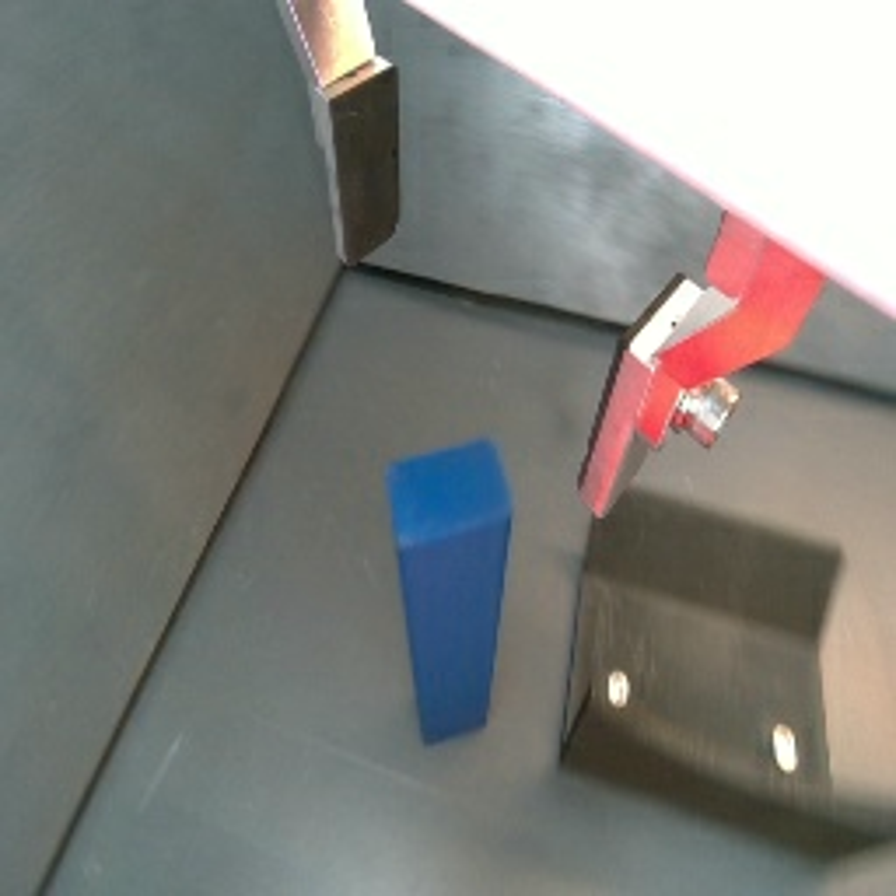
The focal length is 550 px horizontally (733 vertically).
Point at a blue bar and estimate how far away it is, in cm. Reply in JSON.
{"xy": [453, 509], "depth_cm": 14.8}
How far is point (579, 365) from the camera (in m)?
0.38
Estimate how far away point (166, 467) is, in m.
0.30
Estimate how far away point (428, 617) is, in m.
0.17
